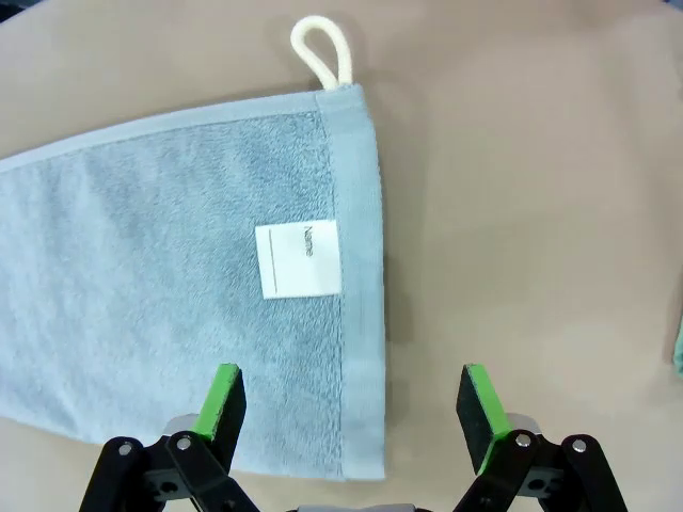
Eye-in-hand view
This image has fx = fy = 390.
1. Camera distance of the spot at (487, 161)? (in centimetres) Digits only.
15.6
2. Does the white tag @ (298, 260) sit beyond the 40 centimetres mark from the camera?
No.
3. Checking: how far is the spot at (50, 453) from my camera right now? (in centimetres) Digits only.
21.7
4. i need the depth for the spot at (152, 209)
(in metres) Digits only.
0.167
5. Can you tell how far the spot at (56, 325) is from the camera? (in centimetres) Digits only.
18.6
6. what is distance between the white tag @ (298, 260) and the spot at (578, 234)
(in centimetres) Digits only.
13.2
